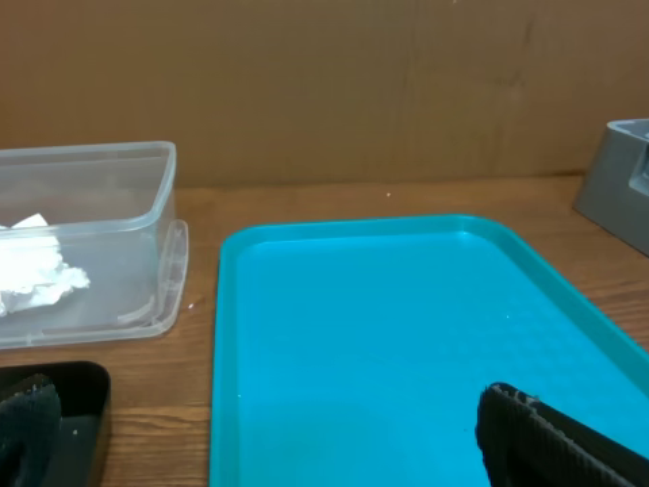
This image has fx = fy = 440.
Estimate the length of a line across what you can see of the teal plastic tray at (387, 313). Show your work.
Real span ≈ 30.3 cm
Edge pixels: (215, 351), (642, 351)
Span in the image = 642 − 215 = 427 px
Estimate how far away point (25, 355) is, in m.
0.337
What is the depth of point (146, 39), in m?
0.514
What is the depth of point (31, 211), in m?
0.457
